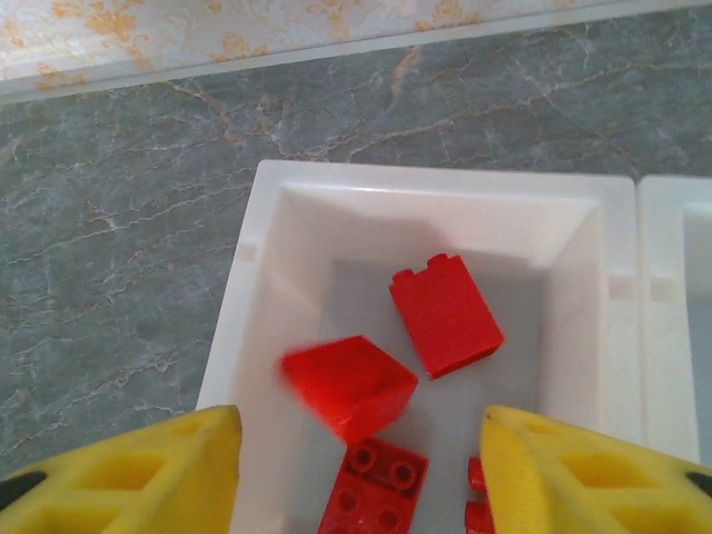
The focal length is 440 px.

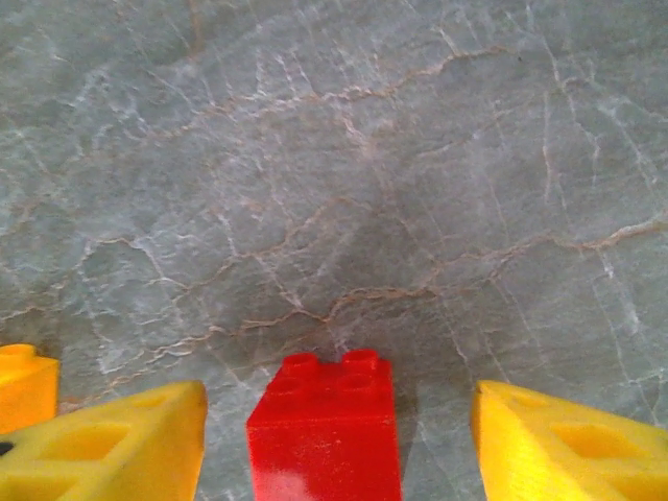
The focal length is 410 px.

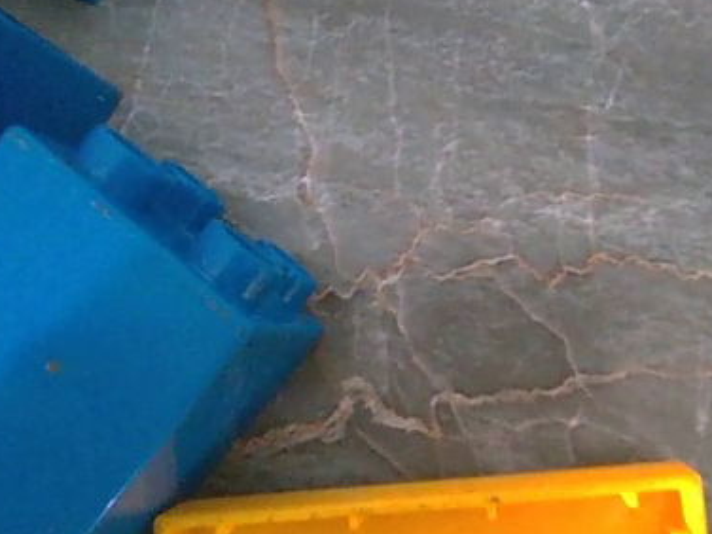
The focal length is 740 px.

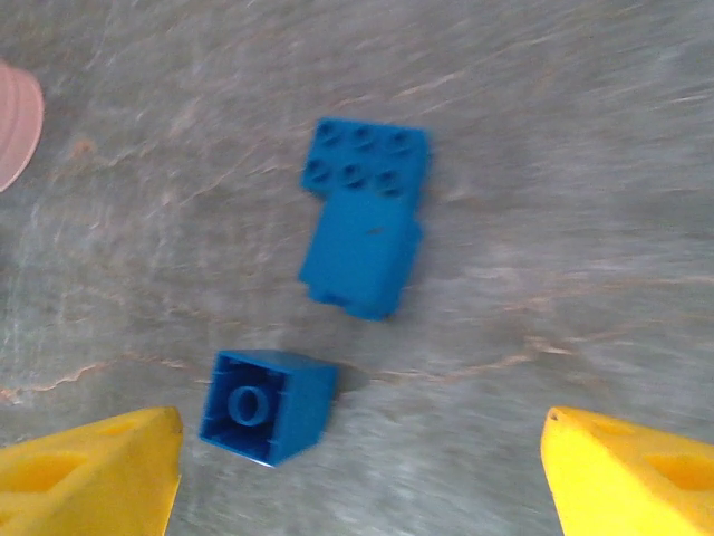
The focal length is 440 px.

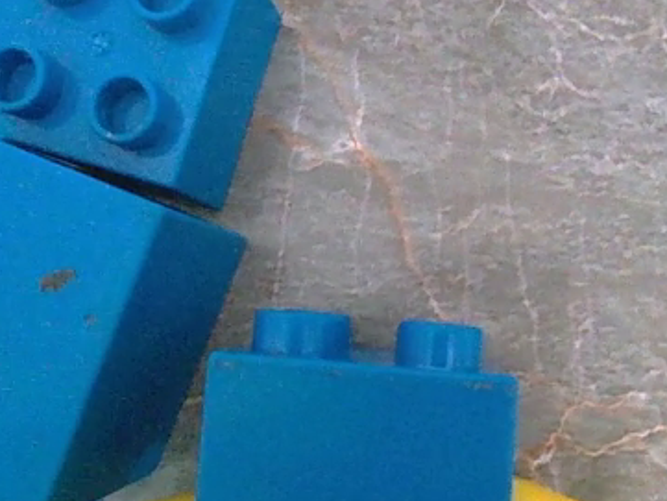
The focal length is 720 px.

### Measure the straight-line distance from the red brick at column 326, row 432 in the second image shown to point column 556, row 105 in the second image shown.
9.6 cm.

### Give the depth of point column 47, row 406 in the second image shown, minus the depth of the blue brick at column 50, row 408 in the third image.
4.8 cm.

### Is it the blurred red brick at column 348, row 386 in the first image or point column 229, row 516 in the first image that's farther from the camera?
The blurred red brick at column 348, row 386 in the first image.

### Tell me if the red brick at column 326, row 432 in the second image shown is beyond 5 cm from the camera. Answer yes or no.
Yes.

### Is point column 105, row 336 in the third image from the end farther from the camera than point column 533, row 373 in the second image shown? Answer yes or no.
No.

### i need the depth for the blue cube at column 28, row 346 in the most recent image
8.0 cm.

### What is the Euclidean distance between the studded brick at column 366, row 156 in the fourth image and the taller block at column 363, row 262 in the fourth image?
4.7 cm.

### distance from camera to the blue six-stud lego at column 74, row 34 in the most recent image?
9.5 cm.

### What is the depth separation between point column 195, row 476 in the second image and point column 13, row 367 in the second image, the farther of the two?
2.5 cm.

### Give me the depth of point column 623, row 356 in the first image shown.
11.3 cm.

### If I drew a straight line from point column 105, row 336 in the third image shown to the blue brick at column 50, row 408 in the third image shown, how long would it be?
0.9 cm.

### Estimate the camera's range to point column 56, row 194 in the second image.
11.9 cm.

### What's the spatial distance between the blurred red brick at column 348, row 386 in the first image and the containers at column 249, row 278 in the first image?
4.7 cm.

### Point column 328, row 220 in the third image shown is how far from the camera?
10.2 cm.

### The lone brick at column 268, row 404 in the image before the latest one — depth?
14.9 cm.

